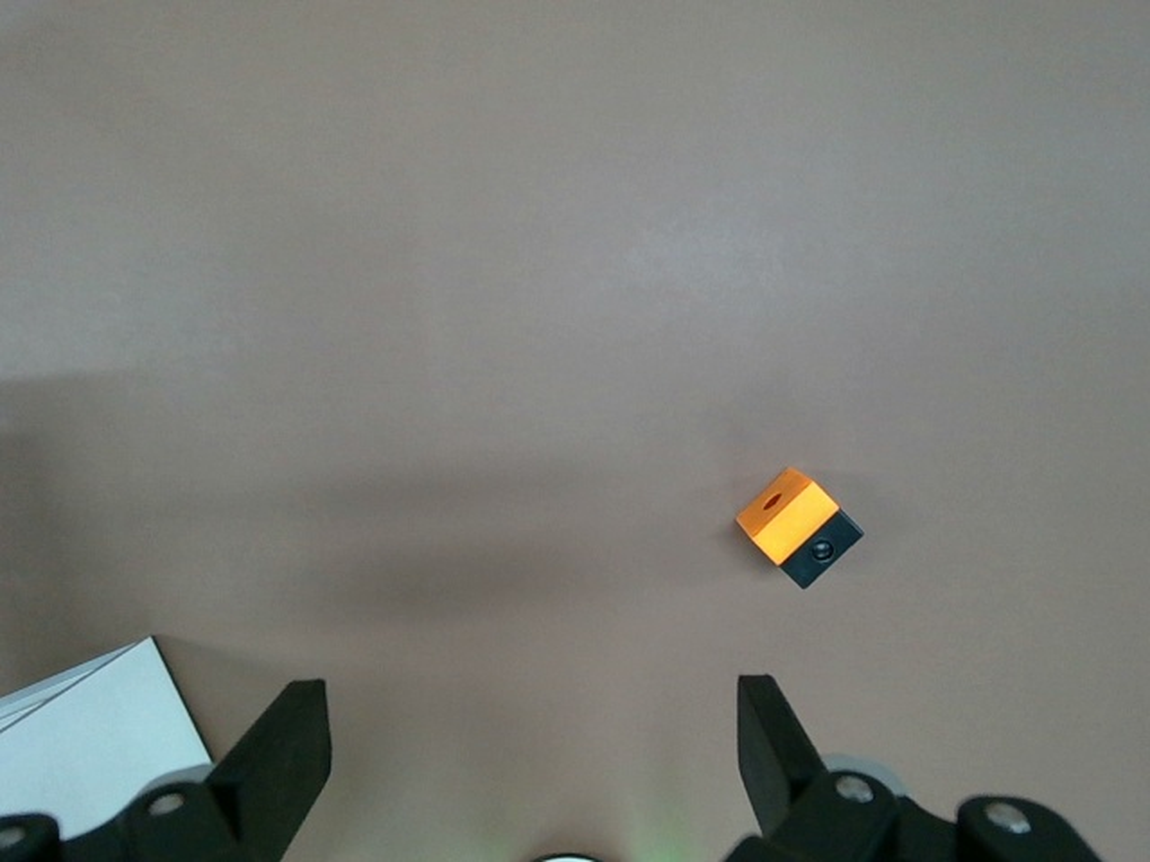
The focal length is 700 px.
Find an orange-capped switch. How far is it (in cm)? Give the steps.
Position in the image: (796, 525)
Edge pixels: (764, 491), (833, 560)
Span in pixels = √((833 − 764)² + (560 − 491)²) = 98 px
True span ≈ 8.4 cm
Depth = focal length × true span / span in pixels = 700 × 8.4 / 98 = 60.0 cm
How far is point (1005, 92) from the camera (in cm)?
60.7
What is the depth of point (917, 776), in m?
0.69
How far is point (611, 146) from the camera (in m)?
0.62
